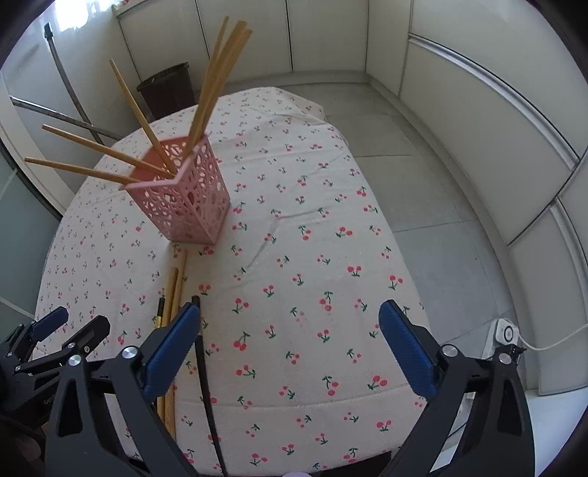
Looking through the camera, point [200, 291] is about 22 centimetres away.
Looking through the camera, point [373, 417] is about 14 centimetres away.
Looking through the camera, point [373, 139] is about 74 centimetres away.
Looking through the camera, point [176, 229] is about 23 centimetres away.
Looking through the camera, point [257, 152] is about 32 centimetres away.
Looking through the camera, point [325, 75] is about 98 centimetres away.
